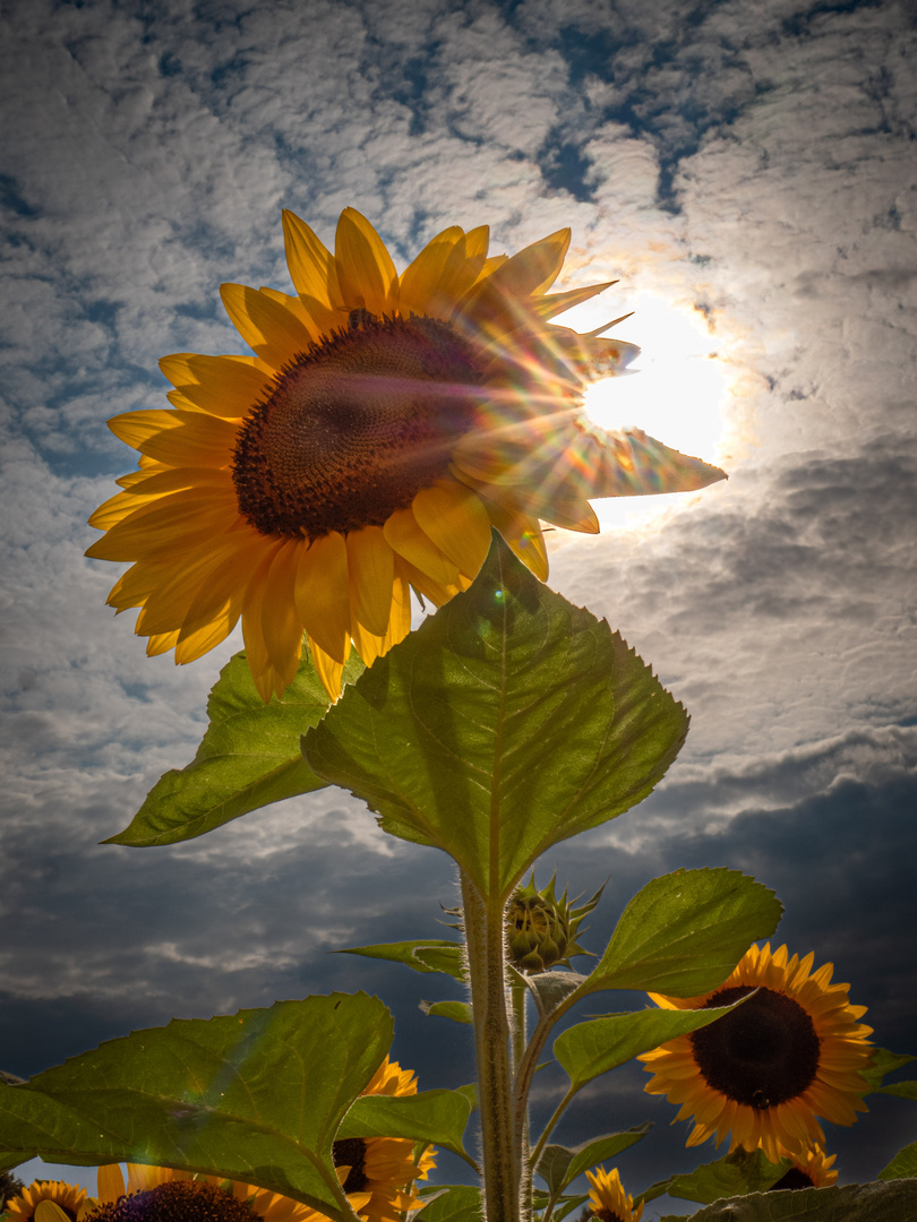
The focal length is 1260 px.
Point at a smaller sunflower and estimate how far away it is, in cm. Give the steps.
Location: (768, 1058)
Edges: (673, 1102), (864, 1009)
Apparent size = sqrt((864 - 673)^2 + (1102 - 1009)^2) = 212 px
True size ≈ 14.0 cm
Distance = focal length * true size / apparent size = 1260 * 14.0 / 212 = 83.2 cm
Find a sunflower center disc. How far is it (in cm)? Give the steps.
Location: (356, 428)
Edges: (246, 516), (461, 342)
Apparent size = sqrt((461 - 246)^2 + (516 - 342)^2) = 277 px
True size ≈ 11.1 cm
Distance = focal length * true size / apparent size = 1260 * 11.1 / 277 = 50.5 cm
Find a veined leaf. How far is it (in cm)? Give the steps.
Location: (502, 729)
Edges: (310, 765), (667, 691)
Apparent size = sqrt((667 - 310)^2 + (765 - 691)^2) = 365 px
True size ≈ 11.1 cm
Distance = focal length * true size / apparent size = 1260 * 11.1 / 365 = 38.3 cm
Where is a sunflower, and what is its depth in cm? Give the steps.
Location: (366, 453)
Edges: (111, 594), (610, 325)
Apparent size = sqrt((610 - 111)^2 + (594 - 325)^2) = 567 px
True size ≈ 22.8 cm
Distance = focal length * true size / apparent size = 1260 * 22.8 / 567 = 50.7 cm
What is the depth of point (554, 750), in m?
0.393
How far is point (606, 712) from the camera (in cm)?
38.7
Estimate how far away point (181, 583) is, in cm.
51.8
